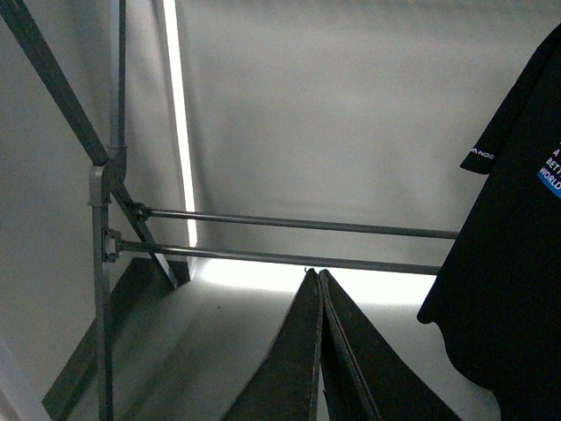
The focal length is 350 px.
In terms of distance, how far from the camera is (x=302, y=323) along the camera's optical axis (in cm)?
7.5

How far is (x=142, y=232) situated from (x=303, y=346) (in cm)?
120.4

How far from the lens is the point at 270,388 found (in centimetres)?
6.0

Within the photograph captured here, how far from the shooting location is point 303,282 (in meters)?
0.090

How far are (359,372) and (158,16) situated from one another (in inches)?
48.38

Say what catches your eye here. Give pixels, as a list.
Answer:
- shirt (519, 264)

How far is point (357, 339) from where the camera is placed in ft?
0.235

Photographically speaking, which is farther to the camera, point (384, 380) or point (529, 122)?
point (529, 122)

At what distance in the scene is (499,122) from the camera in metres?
0.705

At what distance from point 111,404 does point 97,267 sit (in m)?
0.449

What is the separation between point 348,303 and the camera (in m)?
0.083

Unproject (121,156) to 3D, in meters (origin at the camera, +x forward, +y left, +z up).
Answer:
(0.950, 0.429, 0.144)

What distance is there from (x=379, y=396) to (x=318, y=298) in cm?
2.8

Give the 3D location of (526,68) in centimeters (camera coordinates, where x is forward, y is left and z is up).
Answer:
(64.5, -45.1, 26.0)

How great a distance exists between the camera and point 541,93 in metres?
0.629

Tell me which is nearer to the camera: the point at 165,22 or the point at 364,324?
the point at 364,324

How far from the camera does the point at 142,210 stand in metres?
1.109

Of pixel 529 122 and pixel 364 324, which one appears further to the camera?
pixel 529 122
